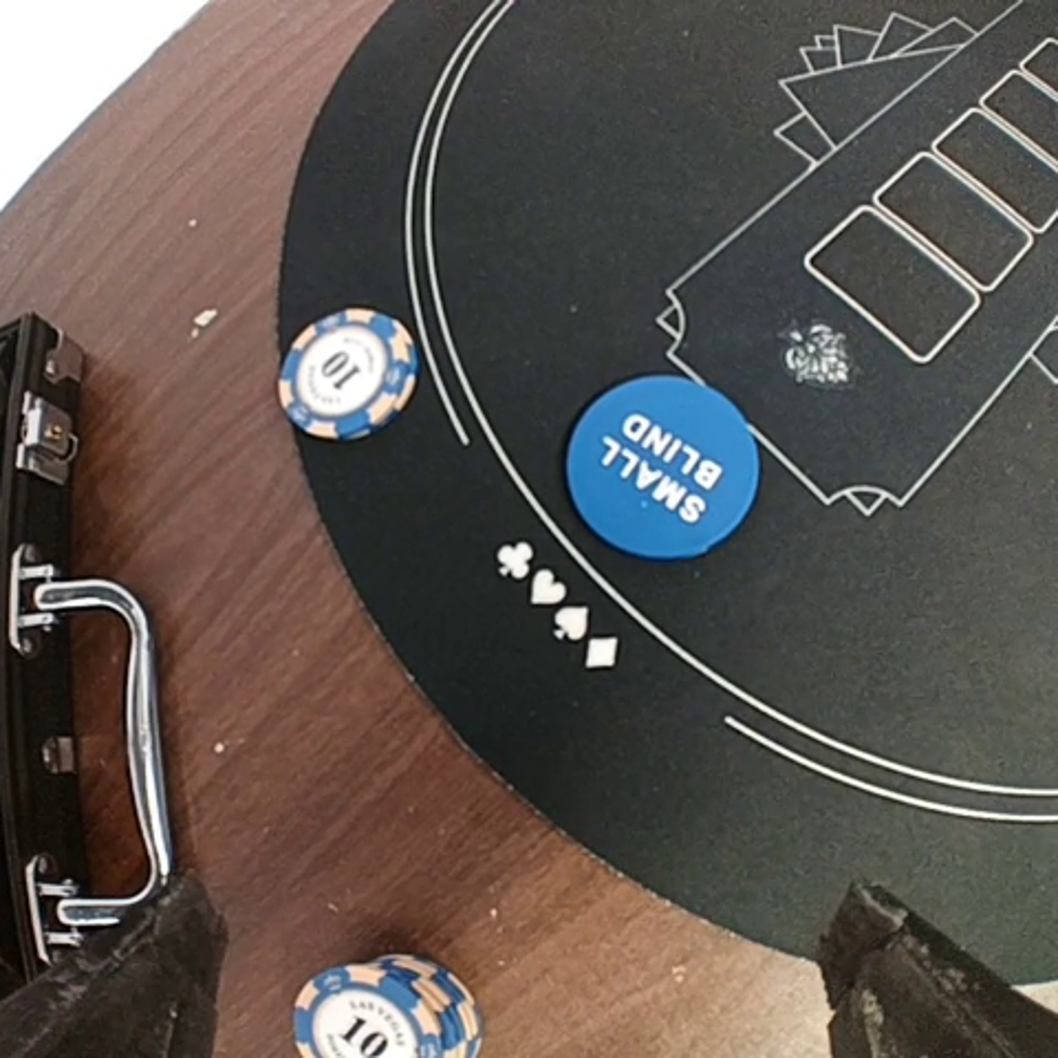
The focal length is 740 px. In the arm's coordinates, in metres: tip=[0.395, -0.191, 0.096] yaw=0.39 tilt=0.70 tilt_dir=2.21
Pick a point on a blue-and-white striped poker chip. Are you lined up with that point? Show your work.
Blue-and-white striped poker chip: pixel (349, 373)
Going straight down, the gripper lands at: (590, 850)
Error right in the image ~ -0.065 m
Error up in the image ~ 0.127 m
Image right, in the arm's axes = (cos(yaw), sin(yaw)) = (cos(0.39), sin(0.39)) = (0.925, 0.380)
Image up, in the arm's axes = (-sin(yaw), cos(yaw)) = (-0.380, 0.925)
Move = error right * image right + error up * image up = -0.065 * (0.925, 0.380) + 0.127 * (-0.380, 0.925) = (-0.108, 0.093) m
Goal = tip + move = (0.395, -0.191) + (-0.108, 0.093) = (0.287, -0.098) m
Distance to move = sqrt((-0.108)**2 + 0.093**2) = 0.143 m
Lined up (within 0.02 m)? 0.143 >= 0.02, so no
